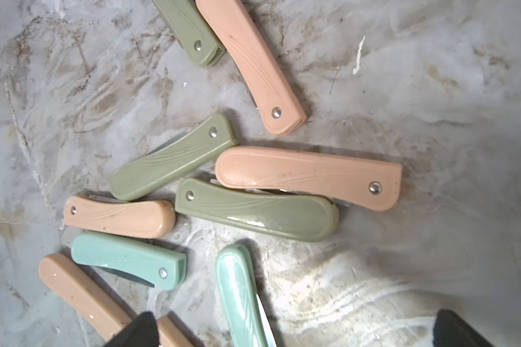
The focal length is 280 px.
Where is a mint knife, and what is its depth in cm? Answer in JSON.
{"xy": [248, 329], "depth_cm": 15.1}
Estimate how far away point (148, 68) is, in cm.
19.2
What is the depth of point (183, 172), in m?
0.170
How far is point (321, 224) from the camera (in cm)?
13.7
